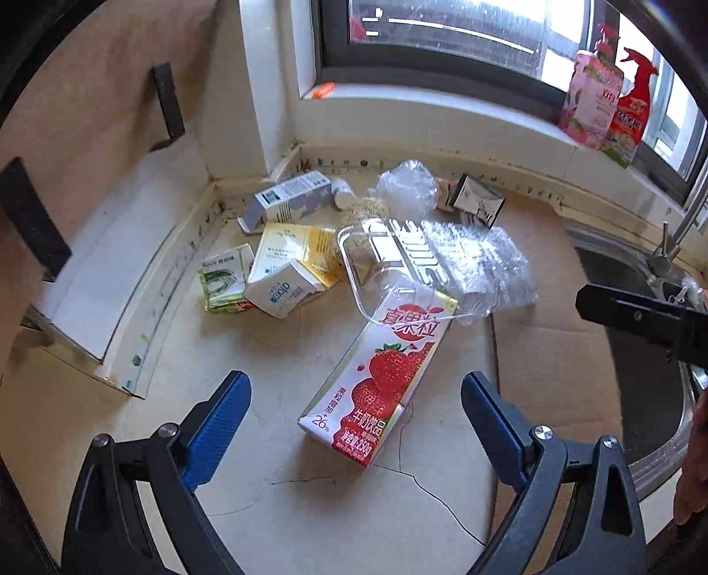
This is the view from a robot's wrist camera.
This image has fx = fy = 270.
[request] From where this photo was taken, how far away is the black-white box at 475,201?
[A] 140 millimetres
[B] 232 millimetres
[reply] [B]
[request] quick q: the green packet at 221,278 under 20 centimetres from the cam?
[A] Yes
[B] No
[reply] [B]
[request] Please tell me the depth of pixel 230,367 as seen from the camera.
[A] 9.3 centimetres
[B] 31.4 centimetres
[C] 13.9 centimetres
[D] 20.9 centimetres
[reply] [D]
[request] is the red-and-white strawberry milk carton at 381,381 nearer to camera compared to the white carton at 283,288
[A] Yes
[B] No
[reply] [A]
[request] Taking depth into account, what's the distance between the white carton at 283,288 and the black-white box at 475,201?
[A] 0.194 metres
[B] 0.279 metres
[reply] [A]
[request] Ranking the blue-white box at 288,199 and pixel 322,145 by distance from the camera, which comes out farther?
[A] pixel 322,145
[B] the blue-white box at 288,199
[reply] [A]
